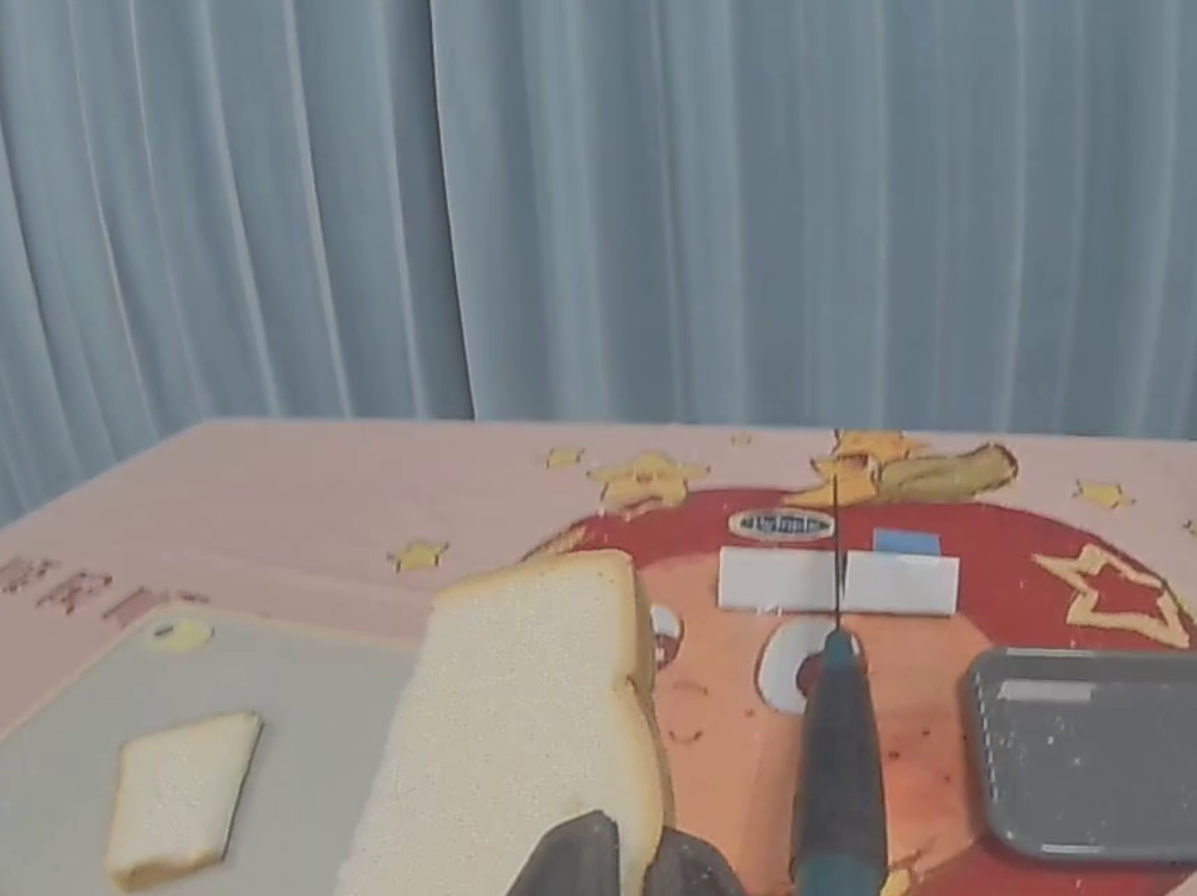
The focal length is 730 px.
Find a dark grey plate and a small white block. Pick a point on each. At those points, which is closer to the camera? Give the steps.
Dark grey plate: pixel (1110, 756), depth ≈ 23.0 cm
Small white block: pixel (755, 577), depth ≈ 35.3 cm
Depths: 23.0 < 35.3
Closer: dark grey plate
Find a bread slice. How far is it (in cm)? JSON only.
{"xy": [176, 778], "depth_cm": 24.4}
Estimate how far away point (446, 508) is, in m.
0.487
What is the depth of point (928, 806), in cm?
23.1
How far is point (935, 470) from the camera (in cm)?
48.3
